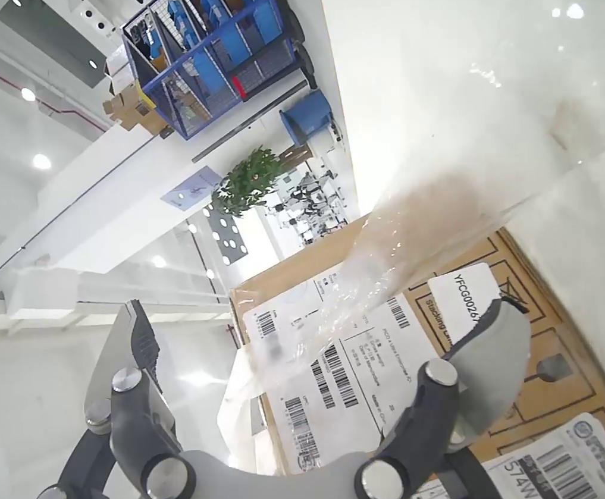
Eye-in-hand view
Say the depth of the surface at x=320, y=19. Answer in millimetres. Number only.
2179
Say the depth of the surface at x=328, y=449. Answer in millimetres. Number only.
147
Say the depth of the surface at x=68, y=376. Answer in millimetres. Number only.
3165
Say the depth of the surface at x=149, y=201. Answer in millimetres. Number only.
3221
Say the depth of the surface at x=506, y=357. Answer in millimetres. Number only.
80
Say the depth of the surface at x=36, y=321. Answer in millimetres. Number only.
3091
